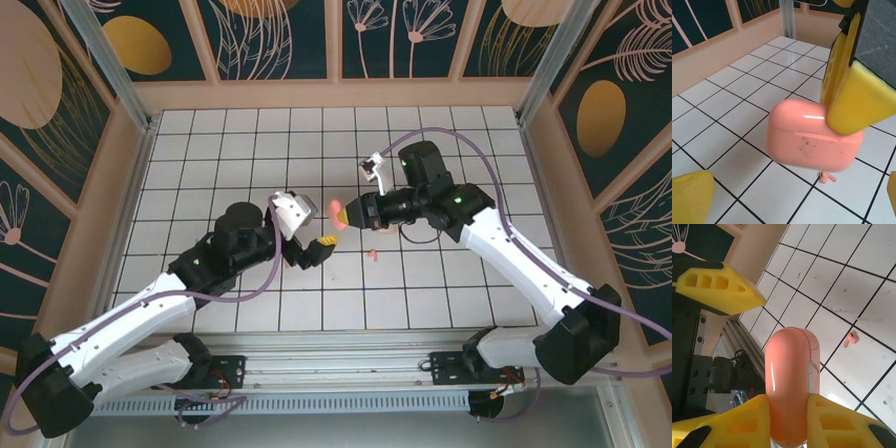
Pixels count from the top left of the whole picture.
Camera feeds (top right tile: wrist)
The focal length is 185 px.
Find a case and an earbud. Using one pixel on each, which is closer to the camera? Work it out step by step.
Case: at (808, 140), depth ≈ 10.7 cm
Earbud: at (827, 177), depth ≈ 34.8 cm
Compare the depths: 10.7 < 34.8
Answer: case
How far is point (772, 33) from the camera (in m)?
0.797
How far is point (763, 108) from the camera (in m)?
0.503
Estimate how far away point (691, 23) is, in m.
0.525
